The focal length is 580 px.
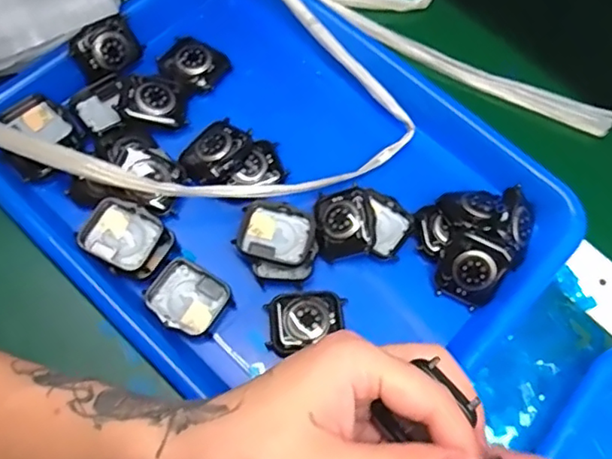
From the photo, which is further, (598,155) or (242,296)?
(598,155)

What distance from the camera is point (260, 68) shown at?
0.418m

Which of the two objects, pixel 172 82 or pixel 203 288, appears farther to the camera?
pixel 172 82

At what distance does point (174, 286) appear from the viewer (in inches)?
13.80

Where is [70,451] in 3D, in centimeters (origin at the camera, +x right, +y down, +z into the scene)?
(-9.8, 9.2, 24.3)

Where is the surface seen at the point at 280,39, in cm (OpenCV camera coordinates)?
(-1.8, -13.7, 42.2)

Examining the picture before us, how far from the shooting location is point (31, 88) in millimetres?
385

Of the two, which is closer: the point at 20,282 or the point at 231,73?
the point at 20,282

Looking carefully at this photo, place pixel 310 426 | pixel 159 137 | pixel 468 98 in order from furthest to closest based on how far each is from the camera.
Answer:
pixel 468 98
pixel 159 137
pixel 310 426

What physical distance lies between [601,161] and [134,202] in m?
0.336

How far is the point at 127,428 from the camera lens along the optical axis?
23.5 centimetres

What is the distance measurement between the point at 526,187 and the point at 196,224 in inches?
8.54

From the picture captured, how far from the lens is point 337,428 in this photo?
0.740 ft

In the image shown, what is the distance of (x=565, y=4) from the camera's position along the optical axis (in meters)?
0.648

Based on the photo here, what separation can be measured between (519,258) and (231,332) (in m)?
0.183

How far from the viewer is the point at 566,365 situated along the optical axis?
0.343 metres

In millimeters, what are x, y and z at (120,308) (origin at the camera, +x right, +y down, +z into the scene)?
(-108, 46, 341)

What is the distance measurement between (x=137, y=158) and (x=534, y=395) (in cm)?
27.6

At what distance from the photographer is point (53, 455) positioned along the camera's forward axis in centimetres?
24.7

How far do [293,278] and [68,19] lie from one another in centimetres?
21.9

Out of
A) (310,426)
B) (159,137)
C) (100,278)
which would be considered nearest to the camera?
(310,426)

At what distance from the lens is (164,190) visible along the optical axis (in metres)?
0.349

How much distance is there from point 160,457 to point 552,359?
238 mm
